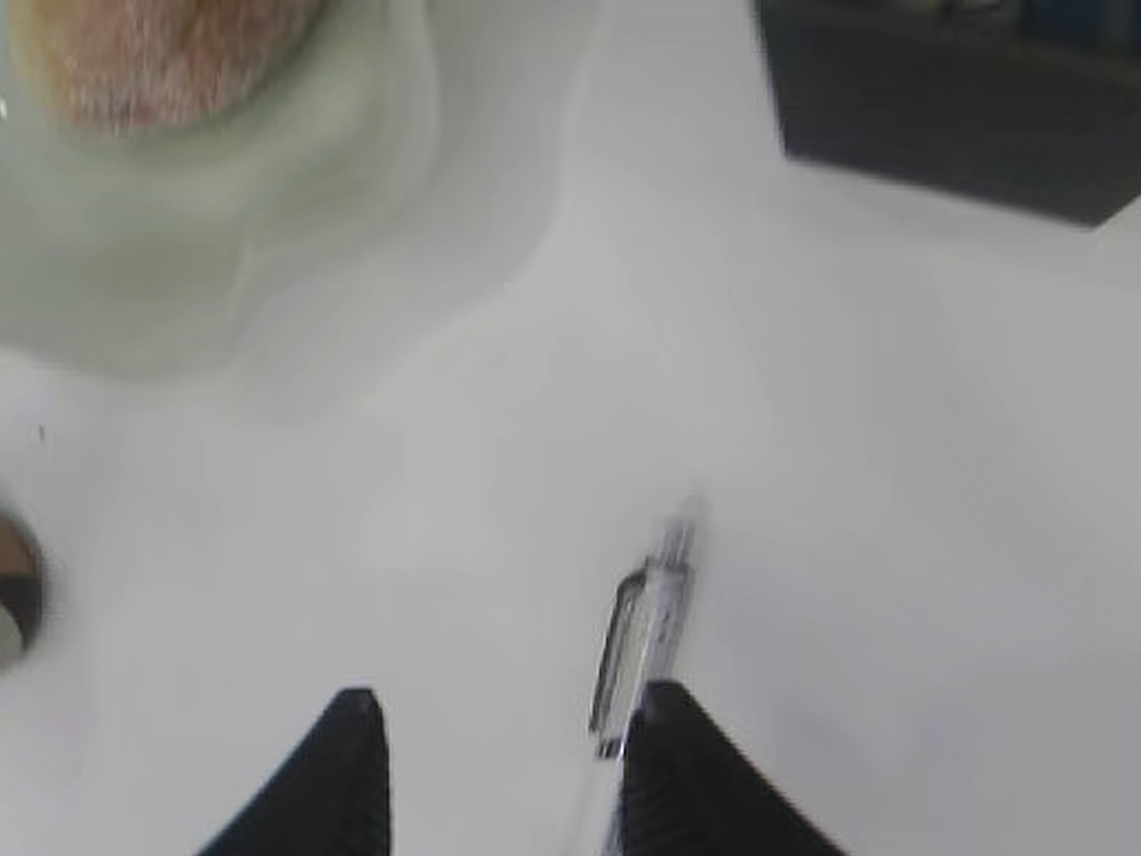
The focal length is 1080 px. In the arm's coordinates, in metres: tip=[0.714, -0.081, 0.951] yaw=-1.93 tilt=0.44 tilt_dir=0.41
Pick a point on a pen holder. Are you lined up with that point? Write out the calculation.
Pen holder: pixel (1002, 116)
Where the gripper would land: (679, 523)
Gap right in the picture ~ 0.059 m
Gap up in the picture ~ 0.078 m
Picture right, in the arm's axes = (cos(yaw), sin(yaw)) = (cos(-1.93), sin(-1.93)) = (-0.352, -0.936)
Picture up, in the arm's axes = (-sin(yaw), cos(yaw)) = (0.936, -0.352)
Move = gap right * picture right + gap up * picture up = 0.059 * (-0.352, -0.936) + 0.078 * (0.936, -0.352) = (0.052, -0.083) m
Target = tip + move = (0.714, -0.081) + (0.052, -0.083) = (0.766, -0.164) m
Length of the move = sqrt(0.052**2 + (-0.083)**2) = 0.098 m
Lined up (within 0.02 m)? 0.098 >= 0.02, so no
